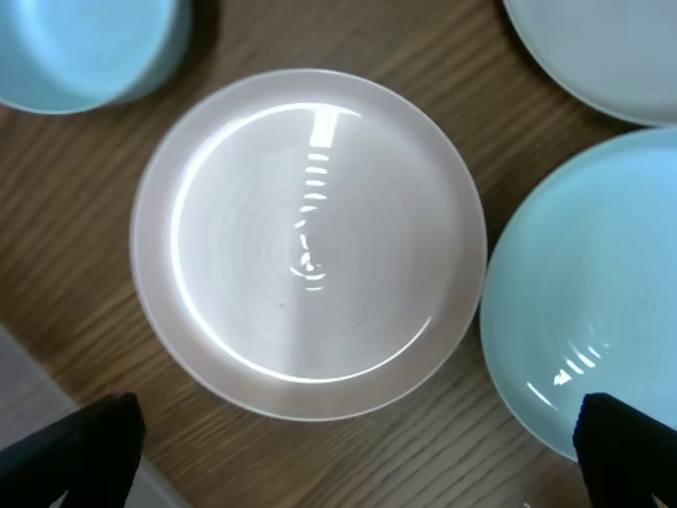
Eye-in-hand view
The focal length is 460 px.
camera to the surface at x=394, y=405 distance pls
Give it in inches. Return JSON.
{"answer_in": 10.7}
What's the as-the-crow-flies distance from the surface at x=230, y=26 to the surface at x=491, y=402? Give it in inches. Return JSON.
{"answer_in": 10.1}
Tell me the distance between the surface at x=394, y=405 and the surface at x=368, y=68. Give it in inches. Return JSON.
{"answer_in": 7.5}
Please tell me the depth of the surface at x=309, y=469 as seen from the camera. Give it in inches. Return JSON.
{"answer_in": 11.1}
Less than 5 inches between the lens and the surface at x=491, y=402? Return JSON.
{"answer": false}
